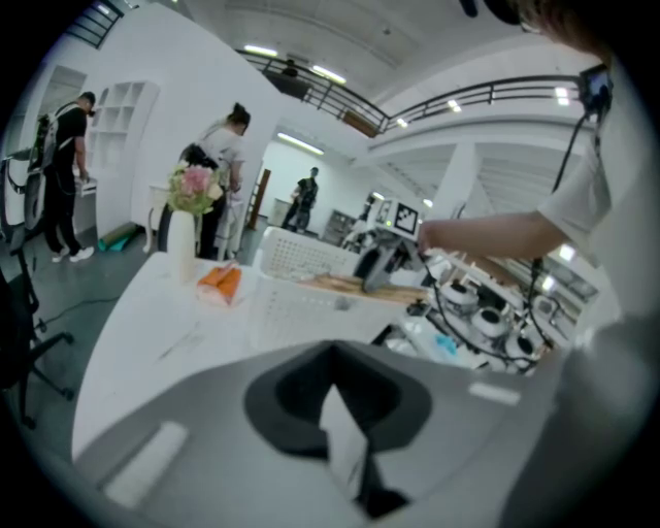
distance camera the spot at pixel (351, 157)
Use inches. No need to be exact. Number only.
143
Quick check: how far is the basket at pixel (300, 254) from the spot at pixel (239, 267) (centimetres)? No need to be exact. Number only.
22
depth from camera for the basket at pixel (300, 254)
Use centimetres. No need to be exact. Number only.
47
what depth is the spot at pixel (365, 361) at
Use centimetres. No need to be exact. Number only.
7
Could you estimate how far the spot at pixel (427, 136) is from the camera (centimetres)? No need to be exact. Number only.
153
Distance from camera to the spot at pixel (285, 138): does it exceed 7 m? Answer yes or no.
No.
